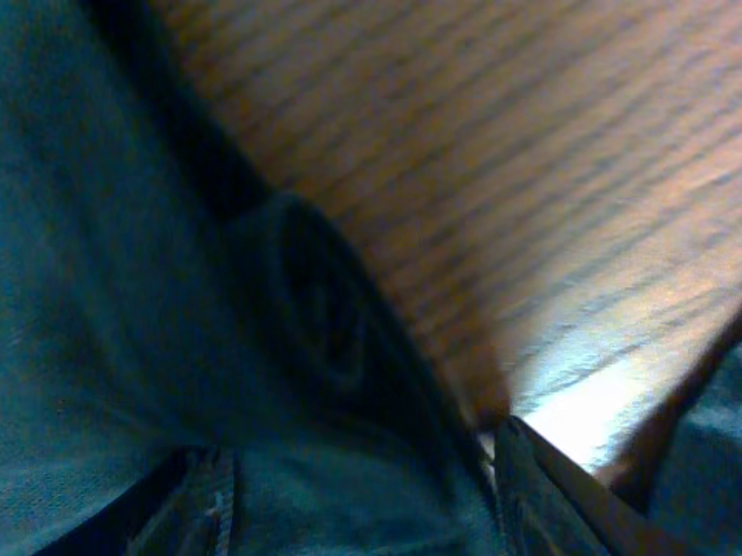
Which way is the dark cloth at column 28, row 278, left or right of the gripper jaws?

Left.

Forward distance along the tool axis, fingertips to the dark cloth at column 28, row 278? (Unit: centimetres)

About 0.7 centimetres.

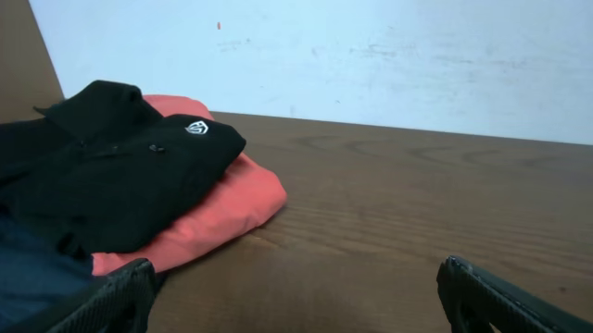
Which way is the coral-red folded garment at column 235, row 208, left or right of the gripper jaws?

Left.

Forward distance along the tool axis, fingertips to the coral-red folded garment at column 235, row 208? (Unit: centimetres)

About 18.5 centimetres.

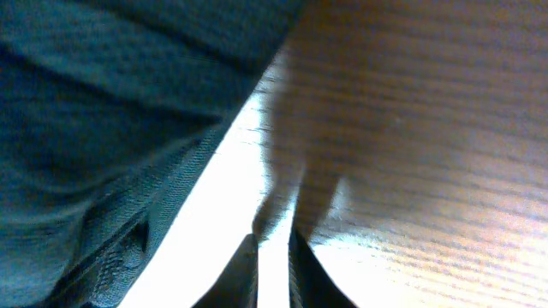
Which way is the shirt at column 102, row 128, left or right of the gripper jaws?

Left.

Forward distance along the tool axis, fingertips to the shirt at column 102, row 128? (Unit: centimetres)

About 0.8 centimetres.

